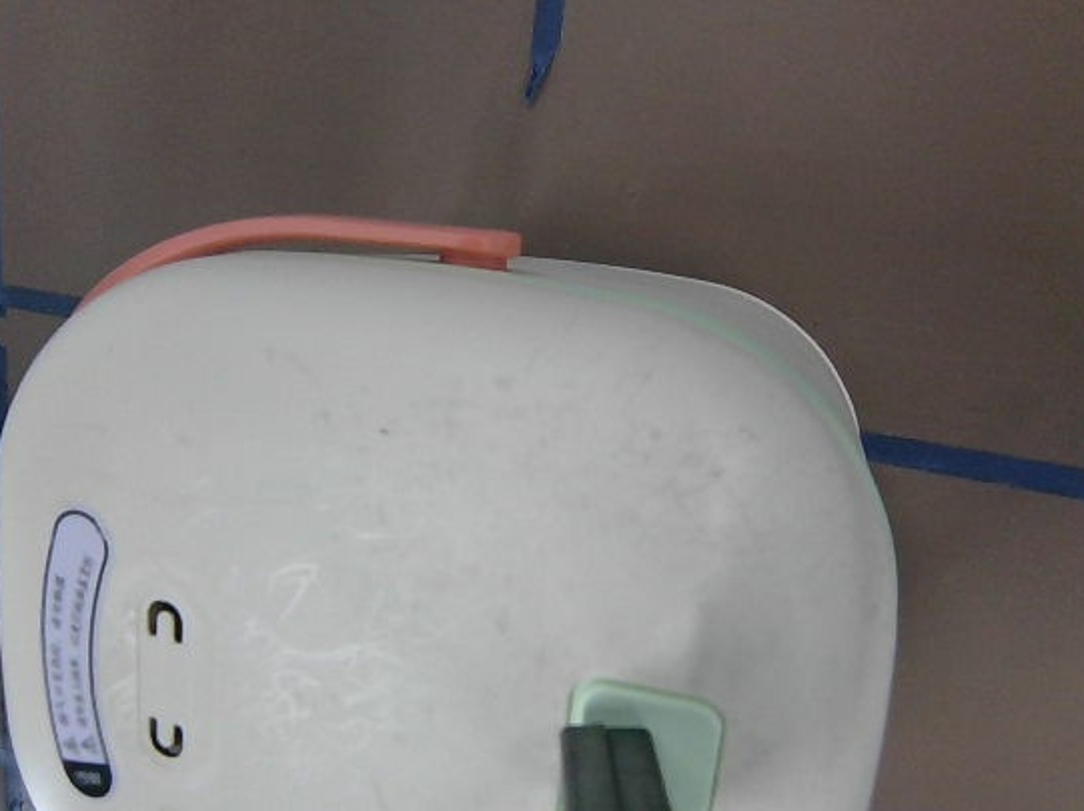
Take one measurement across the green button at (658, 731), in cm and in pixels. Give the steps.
Real size ≈ 2.6 cm
Endpoints: (599, 679), (716, 781)
Size in the image = sqrt((716 - 599)^2 + (781 - 679)^2) = 155 px
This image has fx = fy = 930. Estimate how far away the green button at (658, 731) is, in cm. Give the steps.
Depth = focal length * real size / size in the image = 930 * 2.6 / 155 = 15.6 cm
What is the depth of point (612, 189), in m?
0.32
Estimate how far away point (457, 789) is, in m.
0.17
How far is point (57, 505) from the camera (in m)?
0.18
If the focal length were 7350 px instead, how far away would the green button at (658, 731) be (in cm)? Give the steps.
Depth = focal length * real size / size in the image = 7350 * 2.6 / 155 = 123.3 cm
